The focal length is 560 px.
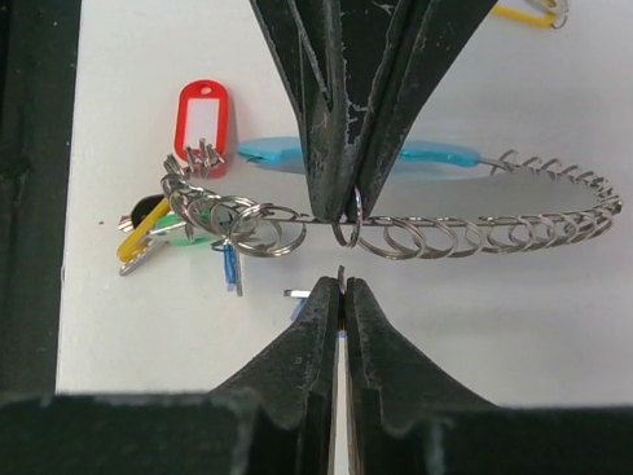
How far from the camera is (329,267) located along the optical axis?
0.867ft

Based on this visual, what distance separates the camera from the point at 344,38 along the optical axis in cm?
10.7

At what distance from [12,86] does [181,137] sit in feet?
0.262

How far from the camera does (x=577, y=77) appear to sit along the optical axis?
30.8 cm

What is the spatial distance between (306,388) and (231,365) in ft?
0.580

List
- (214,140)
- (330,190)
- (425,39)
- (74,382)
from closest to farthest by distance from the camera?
(425,39), (330,190), (74,382), (214,140)

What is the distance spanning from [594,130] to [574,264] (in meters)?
0.080

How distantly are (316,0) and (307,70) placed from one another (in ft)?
0.069

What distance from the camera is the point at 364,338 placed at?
0.101m

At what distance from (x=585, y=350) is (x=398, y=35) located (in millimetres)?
236

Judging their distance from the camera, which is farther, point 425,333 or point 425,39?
point 425,333

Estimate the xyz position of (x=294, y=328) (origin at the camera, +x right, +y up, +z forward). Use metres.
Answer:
(-0.004, -0.017, 0.108)

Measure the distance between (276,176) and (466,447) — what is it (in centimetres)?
23.5

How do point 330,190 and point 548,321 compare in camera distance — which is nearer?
point 330,190

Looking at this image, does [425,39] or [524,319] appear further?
[524,319]

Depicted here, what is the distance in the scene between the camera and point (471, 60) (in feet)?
0.975

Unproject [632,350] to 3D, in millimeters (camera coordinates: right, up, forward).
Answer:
(168, -60, 287)

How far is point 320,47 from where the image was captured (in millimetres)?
121

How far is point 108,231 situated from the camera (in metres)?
0.249

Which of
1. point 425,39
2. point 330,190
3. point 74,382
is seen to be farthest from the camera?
point 74,382

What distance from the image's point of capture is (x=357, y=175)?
140mm

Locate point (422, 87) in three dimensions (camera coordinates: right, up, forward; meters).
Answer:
(0.023, 0.033, 0.121)

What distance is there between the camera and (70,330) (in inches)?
9.45
